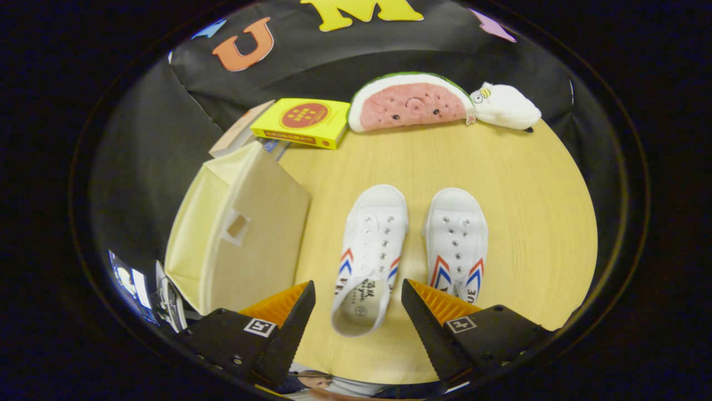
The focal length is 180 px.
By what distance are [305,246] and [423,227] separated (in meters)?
0.201

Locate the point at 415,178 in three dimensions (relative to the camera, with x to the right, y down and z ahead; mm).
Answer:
(99, -55, 315)

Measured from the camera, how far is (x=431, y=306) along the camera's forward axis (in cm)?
9.3

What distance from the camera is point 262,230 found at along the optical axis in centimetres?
22.4

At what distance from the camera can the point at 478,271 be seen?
169 millimetres

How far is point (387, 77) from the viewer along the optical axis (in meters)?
0.284

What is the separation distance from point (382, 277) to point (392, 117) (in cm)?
34.9

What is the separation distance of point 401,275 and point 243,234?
0.742 feet

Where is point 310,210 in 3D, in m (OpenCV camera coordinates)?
(-0.097, 0.013, 0.330)

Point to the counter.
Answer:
[517,223]

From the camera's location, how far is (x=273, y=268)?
23.1 centimetres

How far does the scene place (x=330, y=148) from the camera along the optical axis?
41.4 cm

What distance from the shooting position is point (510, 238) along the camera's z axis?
0.674ft

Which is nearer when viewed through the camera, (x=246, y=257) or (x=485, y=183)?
(x=246, y=257)

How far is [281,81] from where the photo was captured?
49.0cm

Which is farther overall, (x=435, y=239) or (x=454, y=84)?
(x=454, y=84)

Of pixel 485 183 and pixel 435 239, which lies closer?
pixel 435 239

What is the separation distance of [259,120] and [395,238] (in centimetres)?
50.7
